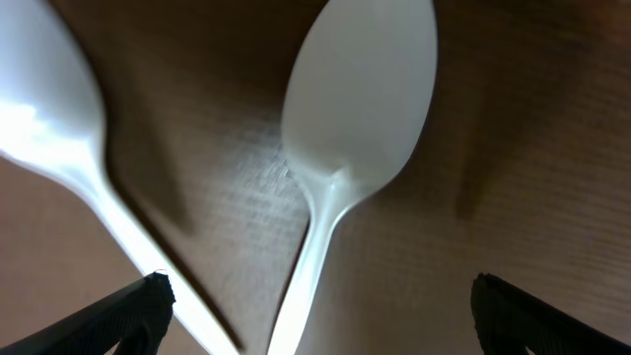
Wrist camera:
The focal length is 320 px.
Looking at the image, how far left or right of the fingertips is the white plastic spoon near [51, 106], in m? Round it. Leave out the unit. Use signs: + is right.
=> -0.07
Compute the depth of the white plastic spoon near [51, 106] in camera coordinates. Use m. Round it. Leave out the unit.
=> 0.08
Up or down in my own frame, to aim at the white plastic spoon near [51, 106]?
=> up
